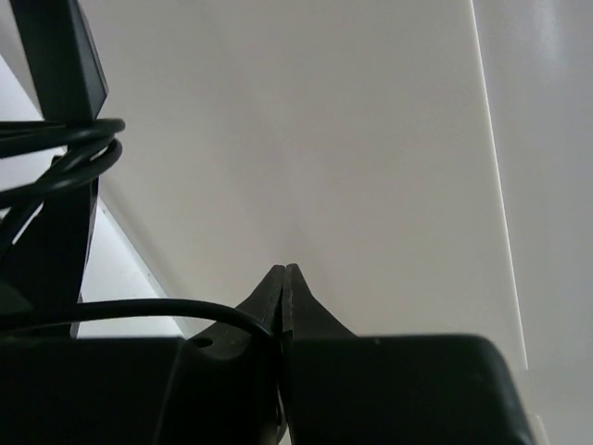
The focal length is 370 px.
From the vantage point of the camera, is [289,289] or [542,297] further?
[542,297]

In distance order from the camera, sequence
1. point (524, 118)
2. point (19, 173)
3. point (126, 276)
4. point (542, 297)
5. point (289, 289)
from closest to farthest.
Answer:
point (289, 289)
point (524, 118)
point (19, 173)
point (542, 297)
point (126, 276)

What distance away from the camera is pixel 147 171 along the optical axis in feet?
1.77

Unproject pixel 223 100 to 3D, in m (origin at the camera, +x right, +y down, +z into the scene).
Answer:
(-0.092, -0.155, 0.453)

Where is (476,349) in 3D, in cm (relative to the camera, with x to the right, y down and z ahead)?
(1.6, 1.1, 3.3)

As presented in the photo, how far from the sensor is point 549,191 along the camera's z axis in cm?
43.7

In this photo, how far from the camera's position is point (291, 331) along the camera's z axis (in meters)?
0.08

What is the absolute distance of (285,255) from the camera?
0.56 metres

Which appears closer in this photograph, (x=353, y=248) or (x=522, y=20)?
(x=522, y=20)

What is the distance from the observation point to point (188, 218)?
569mm

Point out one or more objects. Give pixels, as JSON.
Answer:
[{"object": "thin cord", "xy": [139, 309]}]

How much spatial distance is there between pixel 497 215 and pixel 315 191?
23.4cm

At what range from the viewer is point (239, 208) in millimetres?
537

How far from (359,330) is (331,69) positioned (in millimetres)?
415

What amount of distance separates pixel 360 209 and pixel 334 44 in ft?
0.68

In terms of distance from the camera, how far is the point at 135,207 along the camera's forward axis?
58.3 cm

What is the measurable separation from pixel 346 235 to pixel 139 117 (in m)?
0.33

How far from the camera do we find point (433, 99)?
1.323 ft
